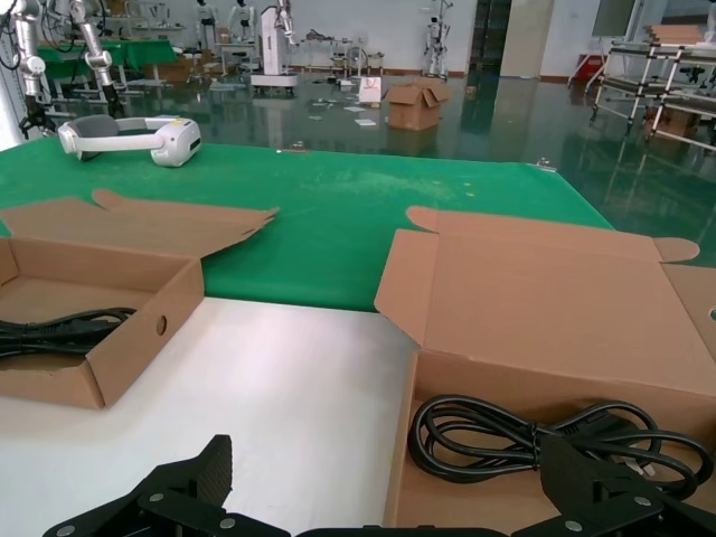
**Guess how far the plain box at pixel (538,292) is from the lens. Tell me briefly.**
Approximately 0.40 m.

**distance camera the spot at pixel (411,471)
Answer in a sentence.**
The spot at pixel (411,471) sits about 0.31 m away.

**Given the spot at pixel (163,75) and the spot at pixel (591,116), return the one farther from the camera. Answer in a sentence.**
It would be the spot at pixel (163,75).

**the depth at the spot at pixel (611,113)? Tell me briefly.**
Maybe 4.60 m.

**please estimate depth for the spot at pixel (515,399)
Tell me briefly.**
About 0.34 m from the camera.

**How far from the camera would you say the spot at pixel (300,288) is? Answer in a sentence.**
It's about 0.50 m away.

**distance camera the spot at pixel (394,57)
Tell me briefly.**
5.71 m.

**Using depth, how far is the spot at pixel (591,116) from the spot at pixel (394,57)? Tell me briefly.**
Around 2.60 m.

